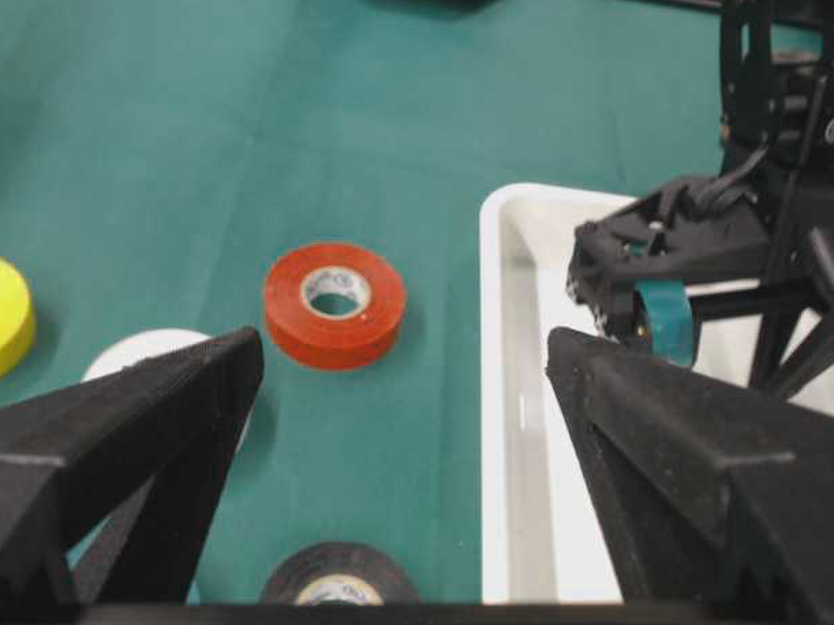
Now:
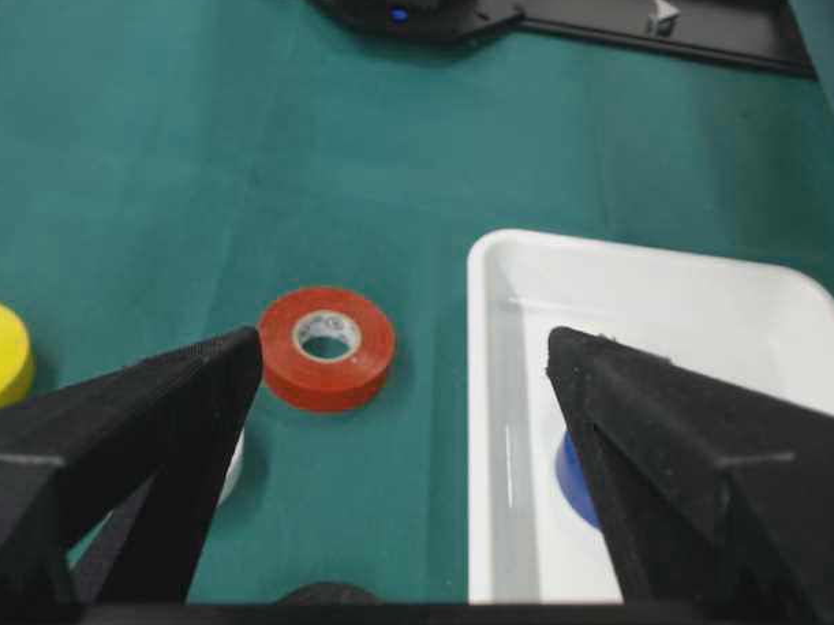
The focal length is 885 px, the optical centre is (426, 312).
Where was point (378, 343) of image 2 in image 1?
[388, 299]
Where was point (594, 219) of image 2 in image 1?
[609, 174]
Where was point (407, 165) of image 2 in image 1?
[417, 120]
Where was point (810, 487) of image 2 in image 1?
on the gripper
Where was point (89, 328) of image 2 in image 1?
[92, 284]
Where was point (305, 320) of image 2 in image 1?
[313, 276]
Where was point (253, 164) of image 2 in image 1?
[258, 119]
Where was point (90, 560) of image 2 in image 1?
on the gripper
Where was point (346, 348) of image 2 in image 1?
[355, 305]
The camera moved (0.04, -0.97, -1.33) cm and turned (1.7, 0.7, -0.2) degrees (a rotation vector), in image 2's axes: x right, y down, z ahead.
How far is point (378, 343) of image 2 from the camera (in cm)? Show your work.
Same point in image 1: (388, 299)
Lens distortion: small
Corrected for the turn = (388, 299) rotated by (-1.7, -0.7, 0.2) degrees = (377, 325)
Shift in y = 325 - 343 = -18 px
Pixels from centre = 325 - 312 = 13 px
Depth = (focal length * move down - pixels from centre * move ahead) / shift = (885 * (-0.97) - 13 * (-1.33)) / (-18) = (-858.45 - (-17.29)) / (-18) = -841.16 / (-18) = 46.7 cm
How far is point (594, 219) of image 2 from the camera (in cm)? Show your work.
Same point in image 1: (609, 174)
Lens distortion: small
Corrected for the turn = (609, 174) rotated by (-1.7, -0.7, 0.2) degrees = (597, 202)
Shift in y = 202 - 219 = -17 px
Pixels from centre = 202 - 312 = -110 px
Depth = (focal length * move down - pixels from centre * move ahead) / shift = (885 * (-0.97) - (-110) * (-1.33)) / (-17) = (-858.45 - 146.3) / (-17) = -1004.75 / (-17) = 59.1 cm
